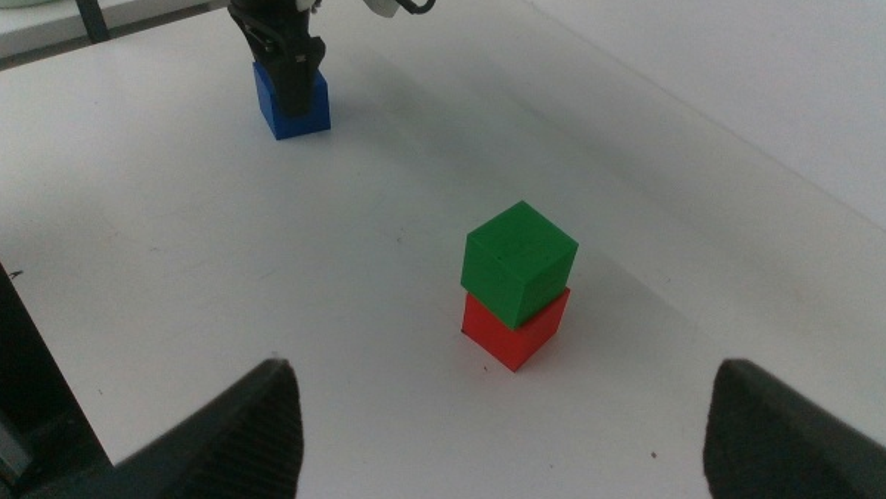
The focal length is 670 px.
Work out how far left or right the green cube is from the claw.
Right 24 millimetres.
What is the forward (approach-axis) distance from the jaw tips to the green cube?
269 millimetres.
